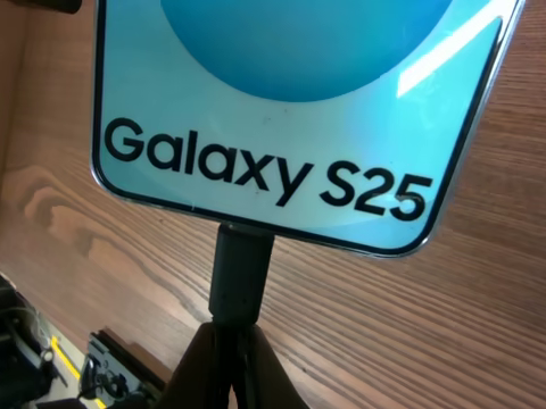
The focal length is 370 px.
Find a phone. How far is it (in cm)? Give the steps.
Location: (291, 114)
Edges: (92, 128), (473, 128)
Span in the image = 473 - 92 = 381 px
Real span ≈ 6.6 cm
Depth = focal length · real span / span in the image = 370 · 6.6 / 381 = 6.4 cm
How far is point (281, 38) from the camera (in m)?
0.059
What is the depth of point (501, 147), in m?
0.254
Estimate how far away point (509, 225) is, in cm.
25.0
